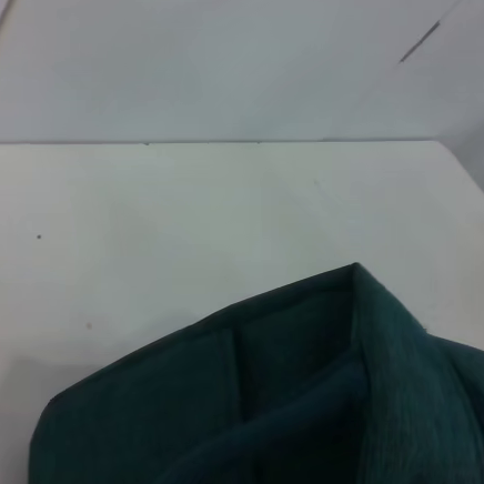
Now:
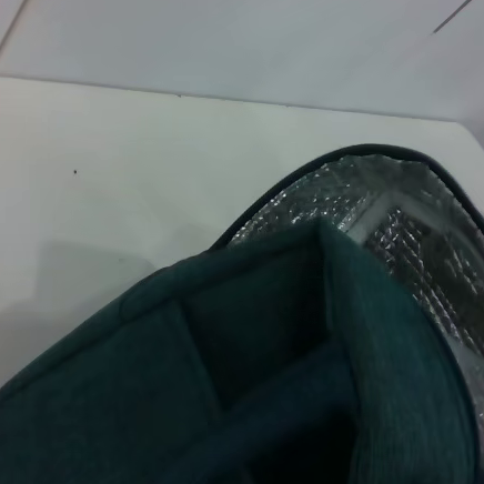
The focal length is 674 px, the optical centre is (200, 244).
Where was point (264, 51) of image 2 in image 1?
[229, 94]
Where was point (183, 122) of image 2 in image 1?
[151, 171]
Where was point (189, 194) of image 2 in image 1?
[159, 246]
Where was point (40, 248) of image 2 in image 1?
[2, 321]
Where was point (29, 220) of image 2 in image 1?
out of view
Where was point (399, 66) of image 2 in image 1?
[369, 94]
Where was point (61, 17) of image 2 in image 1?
[15, 83]
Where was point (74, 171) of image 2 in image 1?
[38, 235]
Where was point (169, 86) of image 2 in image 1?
[135, 135]
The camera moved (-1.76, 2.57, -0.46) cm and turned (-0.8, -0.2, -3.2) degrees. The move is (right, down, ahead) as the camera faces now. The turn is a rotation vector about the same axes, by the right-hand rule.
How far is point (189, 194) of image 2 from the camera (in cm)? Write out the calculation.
Match in image 1: (159, 246)
Lens distortion: small
Corrected for the turn = (159, 246) rotated by (0.8, 0.2, 3.2) degrees = (162, 234)
Shift in y = 234 - 194 = 40 px
Pixels from centre = 234 - 244 = -10 px
Depth = (focal length * move down - pixels from centre * move ahead) / shift = (674 * 2.57 - (-10) * (-0.46)) / 40 = (1732.18 - 4.6) / 40 = 1727.58 / 40 = 43.2 cm
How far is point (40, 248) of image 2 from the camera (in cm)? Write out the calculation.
Match in image 1: (2, 321)
Lens distortion: small
Corrected for the turn = (2, 321) rotated by (0.8, 0.2, 3.2) degrees = (1, 300)
Shift in y = 300 - 248 = 52 px
Pixels from centre = 300 - 244 = 56 px
Depth = (focal length * move down - pixels from centre * move ahead) / shift = (674 * 2.57 - 56 * (-0.46)) / 52 = (1732.18 - (-25.76)) / 52 = 1757.94 / 52 = 33.8 cm
